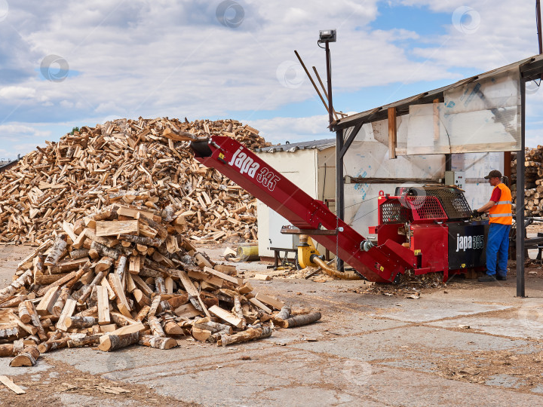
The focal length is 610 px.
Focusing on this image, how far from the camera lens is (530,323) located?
25.7 feet

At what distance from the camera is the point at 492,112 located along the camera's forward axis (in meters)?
9.71

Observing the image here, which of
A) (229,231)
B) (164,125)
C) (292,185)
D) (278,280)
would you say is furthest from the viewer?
(164,125)

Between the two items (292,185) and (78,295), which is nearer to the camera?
(78,295)

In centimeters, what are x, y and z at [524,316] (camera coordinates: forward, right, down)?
(836, 348, 155)

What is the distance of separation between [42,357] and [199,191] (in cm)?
1906

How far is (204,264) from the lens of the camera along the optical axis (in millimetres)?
9342

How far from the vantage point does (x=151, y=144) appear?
27.1m

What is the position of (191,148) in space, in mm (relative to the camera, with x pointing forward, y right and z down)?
(9062, -1177, -820)

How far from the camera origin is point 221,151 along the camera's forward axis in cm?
885

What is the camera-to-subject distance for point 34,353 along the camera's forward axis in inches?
250

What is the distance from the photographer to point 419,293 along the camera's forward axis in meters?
10.4

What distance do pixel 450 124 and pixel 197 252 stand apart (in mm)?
4761

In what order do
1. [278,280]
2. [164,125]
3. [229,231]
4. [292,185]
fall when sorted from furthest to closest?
[164,125] → [229,231] → [278,280] → [292,185]

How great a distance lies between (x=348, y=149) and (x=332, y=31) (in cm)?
270

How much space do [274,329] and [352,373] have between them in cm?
217

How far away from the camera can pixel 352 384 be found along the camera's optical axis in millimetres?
5390

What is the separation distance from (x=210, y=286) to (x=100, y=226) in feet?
5.77

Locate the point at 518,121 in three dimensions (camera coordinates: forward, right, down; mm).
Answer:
(9352, 3797, -1258)

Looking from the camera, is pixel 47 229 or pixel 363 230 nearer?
pixel 363 230

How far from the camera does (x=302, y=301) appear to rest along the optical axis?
32.3 ft

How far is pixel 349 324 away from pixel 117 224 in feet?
11.1

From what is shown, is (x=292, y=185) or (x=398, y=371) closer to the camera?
(x=398, y=371)
